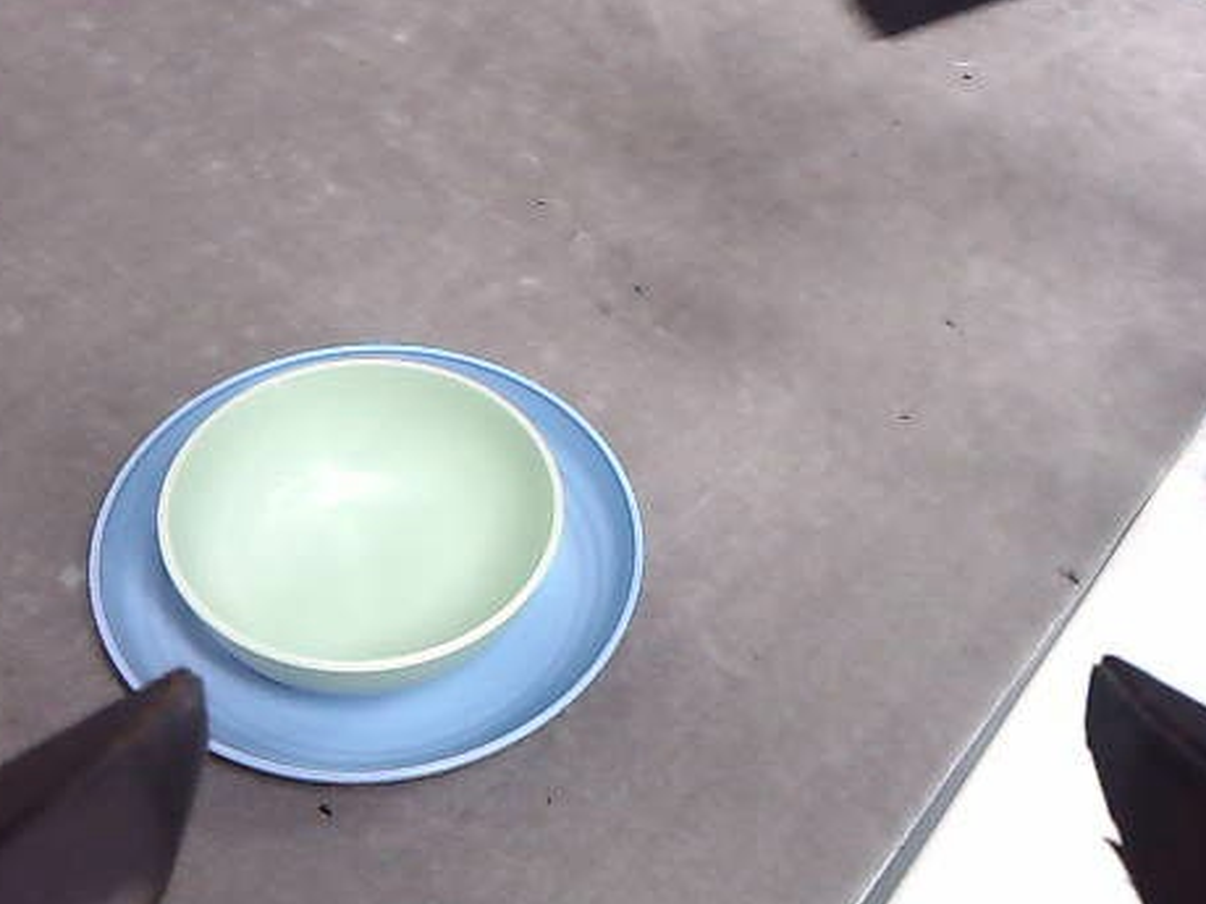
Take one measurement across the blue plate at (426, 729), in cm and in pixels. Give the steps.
Real size ≈ 20.6 cm
Edges: (90, 564), (641, 564)
Apparent size = 641 - 90 = 551 px
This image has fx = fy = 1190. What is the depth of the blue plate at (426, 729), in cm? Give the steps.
Depth = focal length × real size / apparent size = 1190 × 20.6 / 551 = 44.5 cm
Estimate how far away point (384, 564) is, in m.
0.467
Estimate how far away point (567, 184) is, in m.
0.659
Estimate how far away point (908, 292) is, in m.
0.638
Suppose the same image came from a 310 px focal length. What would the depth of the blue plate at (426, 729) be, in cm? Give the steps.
Depth = focal length × real size / apparent size = 310 × 20.6 / 551 = 11.6 cm
